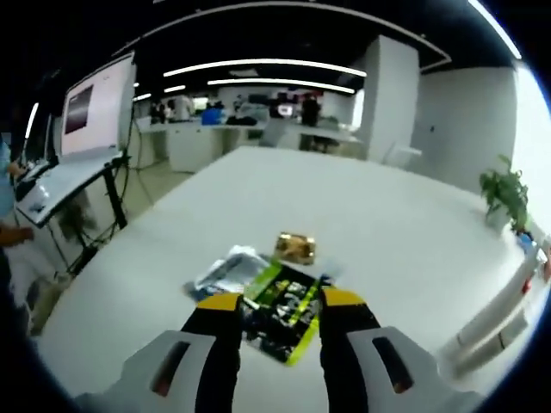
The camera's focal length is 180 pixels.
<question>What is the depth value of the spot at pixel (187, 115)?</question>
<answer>3.43 metres.</answer>
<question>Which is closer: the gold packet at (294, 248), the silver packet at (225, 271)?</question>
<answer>Closer: the silver packet</answer>
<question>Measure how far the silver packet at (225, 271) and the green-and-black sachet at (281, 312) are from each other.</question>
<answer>Around 0.09 metres.</answer>
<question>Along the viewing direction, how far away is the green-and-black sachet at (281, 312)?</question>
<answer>Estimated at 0.18 metres.</answer>
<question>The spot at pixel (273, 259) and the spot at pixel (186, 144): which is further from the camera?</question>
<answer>The spot at pixel (186, 144) is further.</answer>
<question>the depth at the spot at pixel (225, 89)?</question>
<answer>Around 4.30 metres.</answer>
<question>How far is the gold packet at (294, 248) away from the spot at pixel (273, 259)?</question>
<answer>I'd say 0.05 metres.</answer>
